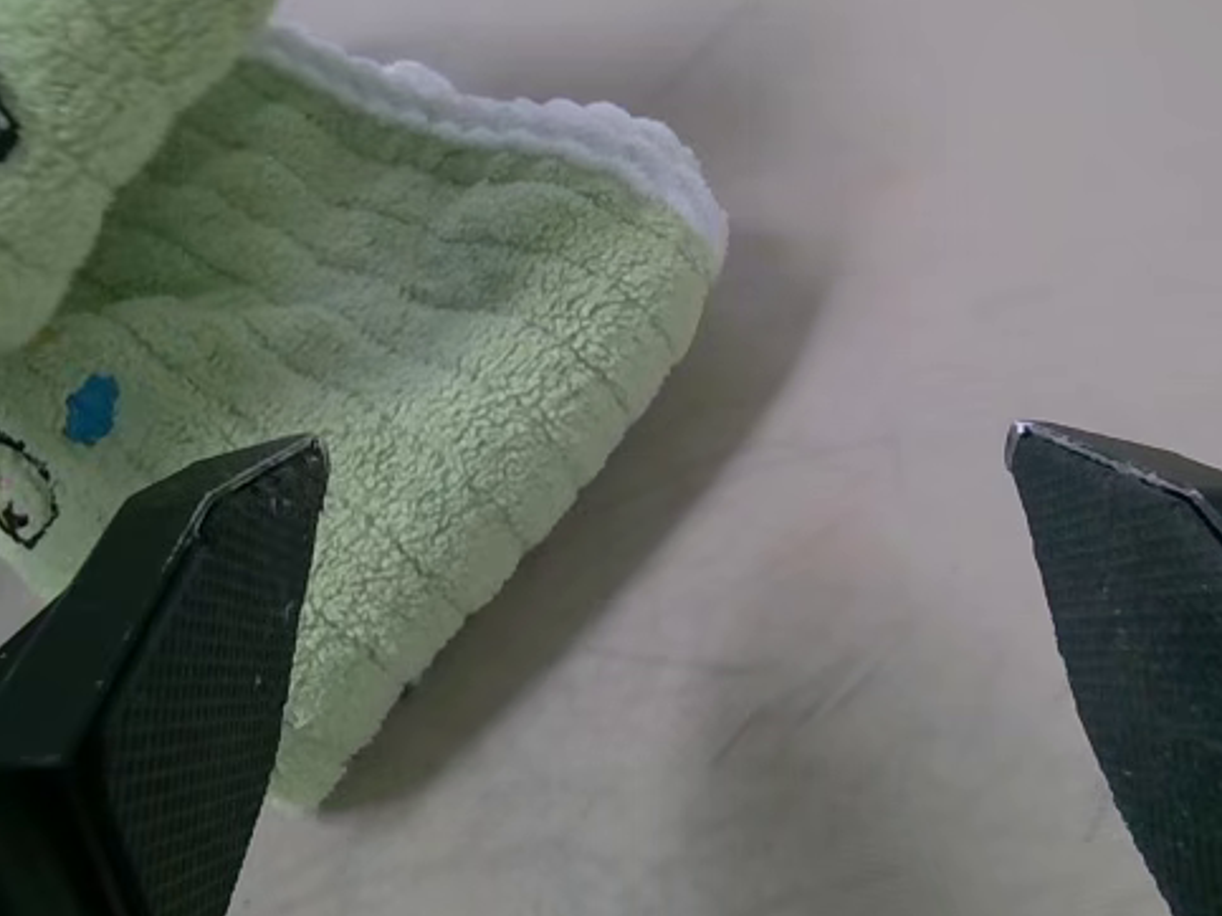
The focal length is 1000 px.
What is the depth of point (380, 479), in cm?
13.5
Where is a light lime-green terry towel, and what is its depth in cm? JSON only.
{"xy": [454, 284], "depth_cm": 15.3}
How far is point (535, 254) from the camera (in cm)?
15.0
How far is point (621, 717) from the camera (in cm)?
13.2
